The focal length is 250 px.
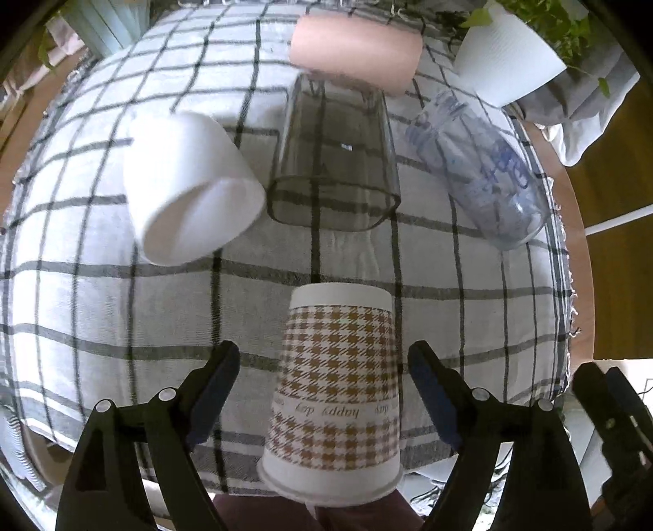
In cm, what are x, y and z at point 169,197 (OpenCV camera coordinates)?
(-5.8, -3.0, 7.8)

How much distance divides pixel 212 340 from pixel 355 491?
0.364 ft

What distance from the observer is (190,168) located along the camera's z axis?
0.271 ft

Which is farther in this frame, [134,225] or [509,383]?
[509,383]

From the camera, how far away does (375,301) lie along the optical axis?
10.7cm

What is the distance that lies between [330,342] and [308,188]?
0.352 feet

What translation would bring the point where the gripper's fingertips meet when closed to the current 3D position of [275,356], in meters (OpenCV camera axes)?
(-0.028, 0.012, 0.011)

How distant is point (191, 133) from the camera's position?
90mm

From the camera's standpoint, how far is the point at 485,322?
17.7 cm

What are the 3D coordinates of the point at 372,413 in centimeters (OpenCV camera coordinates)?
(2.0, 5.4, 8.8)

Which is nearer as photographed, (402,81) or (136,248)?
(136,248)

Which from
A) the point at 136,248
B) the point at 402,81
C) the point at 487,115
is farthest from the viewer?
the point at 487,115

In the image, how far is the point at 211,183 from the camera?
0.09m

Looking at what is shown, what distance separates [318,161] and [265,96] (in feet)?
0.41

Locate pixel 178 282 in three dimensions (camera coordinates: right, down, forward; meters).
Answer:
(-0.088, 0.003, 0.135)

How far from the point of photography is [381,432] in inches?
3.40

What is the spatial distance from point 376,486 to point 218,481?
4.55 inches

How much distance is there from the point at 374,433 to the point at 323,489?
0.03 meters

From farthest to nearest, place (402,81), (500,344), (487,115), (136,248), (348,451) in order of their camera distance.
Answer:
(487,115)
(500,344)
(402,81)
(136,248)
(348,451)

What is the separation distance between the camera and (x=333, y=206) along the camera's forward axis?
16.3 cm

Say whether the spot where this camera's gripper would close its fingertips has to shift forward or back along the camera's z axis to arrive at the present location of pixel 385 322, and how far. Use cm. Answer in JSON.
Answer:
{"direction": "back", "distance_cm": 2.4}

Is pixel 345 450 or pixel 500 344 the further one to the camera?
pixel 500 344

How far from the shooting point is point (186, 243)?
4.59 inches

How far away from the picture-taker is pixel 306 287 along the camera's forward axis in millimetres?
112

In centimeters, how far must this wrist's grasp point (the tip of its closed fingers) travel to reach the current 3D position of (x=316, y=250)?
5.8

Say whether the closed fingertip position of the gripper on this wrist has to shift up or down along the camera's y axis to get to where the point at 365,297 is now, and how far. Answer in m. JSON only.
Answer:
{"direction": "up", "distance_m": 0.026}
